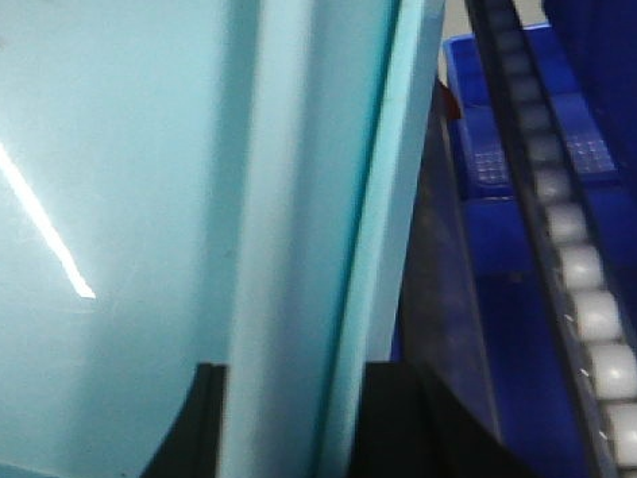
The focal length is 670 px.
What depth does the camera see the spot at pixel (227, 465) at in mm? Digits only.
82
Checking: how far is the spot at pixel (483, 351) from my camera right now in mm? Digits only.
372
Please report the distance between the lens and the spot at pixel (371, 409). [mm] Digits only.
95
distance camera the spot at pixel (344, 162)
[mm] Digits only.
96
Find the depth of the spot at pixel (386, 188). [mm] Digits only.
106
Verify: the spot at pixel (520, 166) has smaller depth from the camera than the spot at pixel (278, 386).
No
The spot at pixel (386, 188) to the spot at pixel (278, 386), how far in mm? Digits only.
39
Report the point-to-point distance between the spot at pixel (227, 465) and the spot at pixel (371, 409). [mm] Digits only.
23
